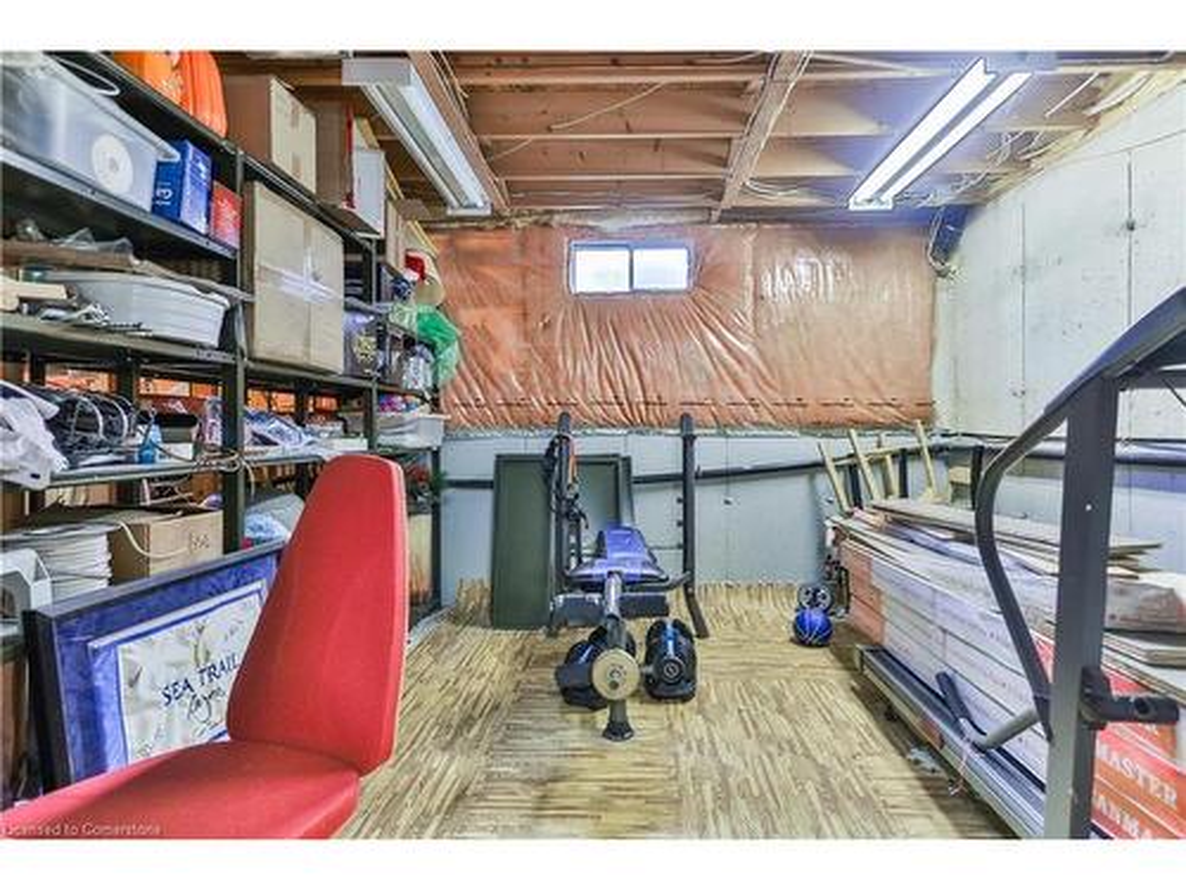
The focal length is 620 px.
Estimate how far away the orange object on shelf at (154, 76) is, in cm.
182.9
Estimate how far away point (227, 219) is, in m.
2.07
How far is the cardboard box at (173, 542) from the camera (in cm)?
186.6
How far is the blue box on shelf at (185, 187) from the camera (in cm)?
184.6
